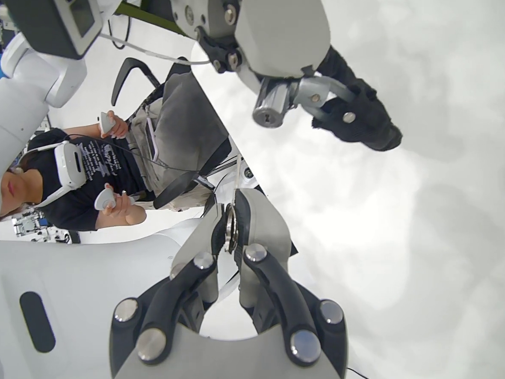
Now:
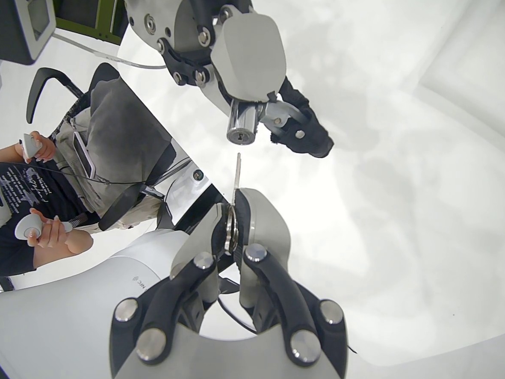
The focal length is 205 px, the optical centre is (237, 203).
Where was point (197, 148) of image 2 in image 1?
[249, 146]
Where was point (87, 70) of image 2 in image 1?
[168, 62]
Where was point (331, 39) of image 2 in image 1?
[410, 44]
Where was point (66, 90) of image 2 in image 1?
[147, 80]
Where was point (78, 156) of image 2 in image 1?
[146, 140]
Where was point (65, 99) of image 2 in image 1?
[144, 88]
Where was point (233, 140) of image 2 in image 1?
moved
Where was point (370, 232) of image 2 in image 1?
[421, 268]
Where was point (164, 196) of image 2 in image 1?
[214, 187]
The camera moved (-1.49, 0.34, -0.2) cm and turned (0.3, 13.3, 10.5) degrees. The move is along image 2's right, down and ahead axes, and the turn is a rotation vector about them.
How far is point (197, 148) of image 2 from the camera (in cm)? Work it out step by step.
In image 1: (249, 146)
Lens distortion: small
Corrected for the turn = (249, 146) rotated by (-0.3, -13.3, -10.5) degrees = (191, 149)
Parallax in x = 191 - 197 = -6 px, too small to triangulate
Depth by eye ≈ 47.5 cm
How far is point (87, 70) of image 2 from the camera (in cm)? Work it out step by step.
In image 1: (168, 62)
Lens distortion: too large to triangulate
Depth by eye ≈ 132.3 cm
